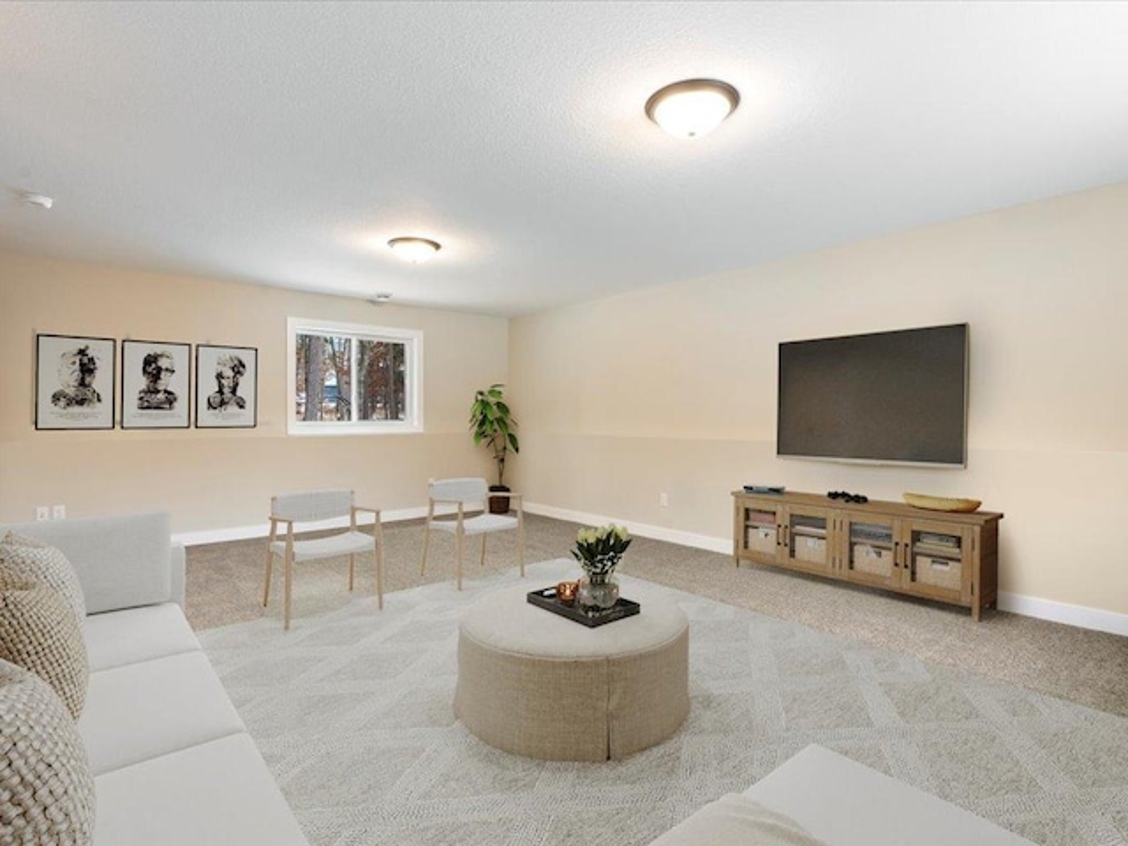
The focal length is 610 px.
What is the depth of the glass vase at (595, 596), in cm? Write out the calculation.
Edges: (577, 593), (619, 593)
Real size ≈ 17.1 cm
Size in pixels = 619 − 577 = 42 px
Depth = focal length × real size / size in pixels = 610 × 17.1 / 42 = 248.4 cm
